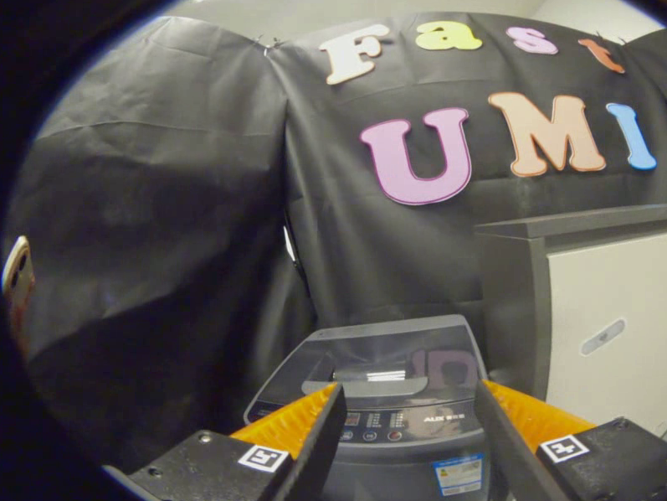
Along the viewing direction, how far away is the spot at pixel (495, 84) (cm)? It's roughly 25.4 cm from the lens.
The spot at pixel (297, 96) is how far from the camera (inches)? 13.8 in.
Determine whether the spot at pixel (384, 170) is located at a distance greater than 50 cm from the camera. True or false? False.
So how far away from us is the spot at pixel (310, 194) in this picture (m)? Its depth is about 0.339 m.
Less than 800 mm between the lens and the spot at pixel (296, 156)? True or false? True.
